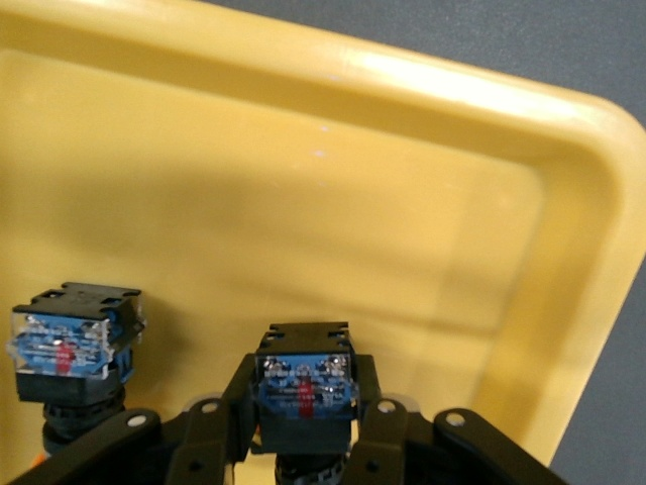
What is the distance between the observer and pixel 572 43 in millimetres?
142

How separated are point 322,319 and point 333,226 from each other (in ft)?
0.137

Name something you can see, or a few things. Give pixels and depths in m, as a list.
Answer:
- dark blue-black button (303, 380): 0.133 m

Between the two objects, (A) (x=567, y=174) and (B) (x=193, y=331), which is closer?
(A) (x=567, y=174)

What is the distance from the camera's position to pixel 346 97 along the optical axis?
0.413 ft

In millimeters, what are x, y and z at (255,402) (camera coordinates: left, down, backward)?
(25, 58, -141)

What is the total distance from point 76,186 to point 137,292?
4.9 cm

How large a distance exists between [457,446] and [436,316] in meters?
0.075

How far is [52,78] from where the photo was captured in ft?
0.469

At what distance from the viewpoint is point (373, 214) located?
157mm

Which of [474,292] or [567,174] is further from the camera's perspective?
[474,292]

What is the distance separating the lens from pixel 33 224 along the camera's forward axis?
0.159 metres

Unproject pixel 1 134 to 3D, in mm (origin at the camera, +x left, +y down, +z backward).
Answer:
(124, -42, -149)

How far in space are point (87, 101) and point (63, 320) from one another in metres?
0.081

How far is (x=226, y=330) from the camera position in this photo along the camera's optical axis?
0.172m

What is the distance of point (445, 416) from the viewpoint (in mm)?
109

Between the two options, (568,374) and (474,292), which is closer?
(568,374)

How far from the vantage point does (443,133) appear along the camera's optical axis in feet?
0.455
